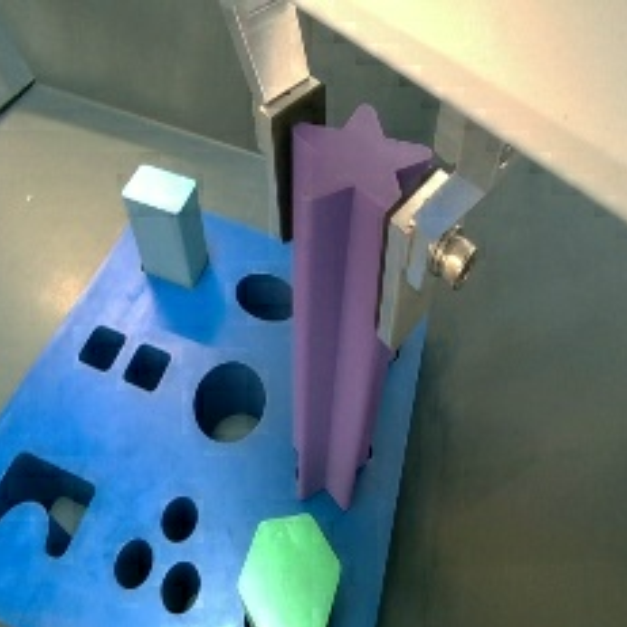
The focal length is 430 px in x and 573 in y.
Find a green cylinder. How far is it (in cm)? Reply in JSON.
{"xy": [291, 584], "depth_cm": 16.5}
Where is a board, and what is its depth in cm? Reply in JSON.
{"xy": [123, 435], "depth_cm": 24.3}
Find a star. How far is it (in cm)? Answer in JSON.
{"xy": [340, 299], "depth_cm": 14.7}
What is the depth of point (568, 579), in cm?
18.2
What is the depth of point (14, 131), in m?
0.442
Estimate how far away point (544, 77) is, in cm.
6.6
